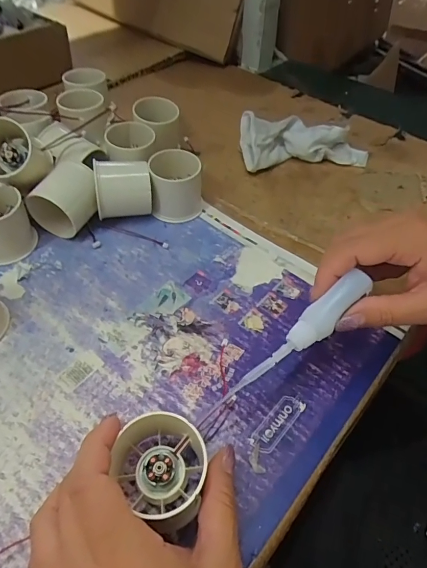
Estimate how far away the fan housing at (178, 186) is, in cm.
39.7
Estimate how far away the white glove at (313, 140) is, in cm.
47.9
